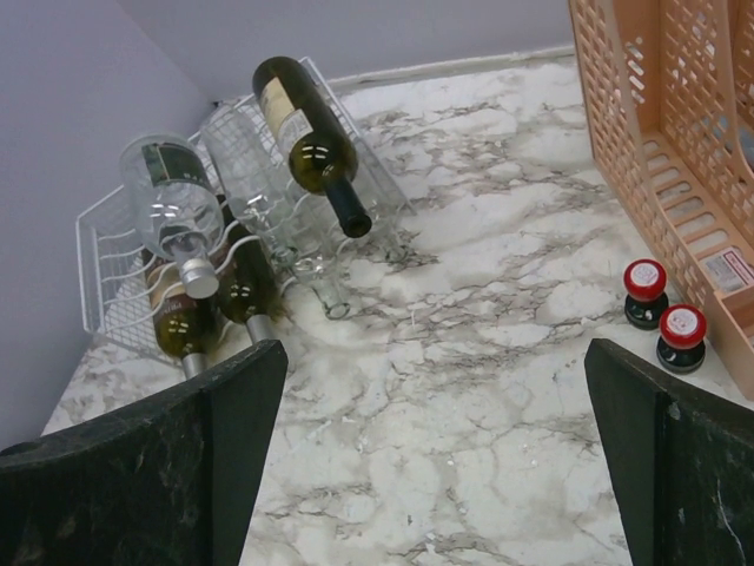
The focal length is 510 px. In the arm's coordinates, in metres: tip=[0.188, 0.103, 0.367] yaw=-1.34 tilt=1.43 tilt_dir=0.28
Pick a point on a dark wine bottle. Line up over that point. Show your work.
Dark wine bottle: pixel (311, 140)
Where the gripper would land: (588, 512)
Gap right in the image ≈ -0.212 m
Gap up in the image ≈ 0.342 m
Image right, in the arm's axes = (cos(yaw), sin(yaw)) = (cos(-1.34), sin(-1.34)) = (0.229, -0.973)
Image up, in the arm's axes = (-sin(yaw), cos(yaw)) = (0.973, 0.229)
Move = gap right × image right + gap up × image up = -0.212 × (0.229, -0.973) + 0.342 × (0.973, 0.229) = (0.284, 0.285) m
Goal = tip + move = (0.188, 0.103) + (0.284, 0.285) = (0.472, 0.388) m
Length of the move = √(0.284² + 0.285²) = 0.402 m
Lined up already (within 0.02 m)? 0.402 ≥ 0.02, so no
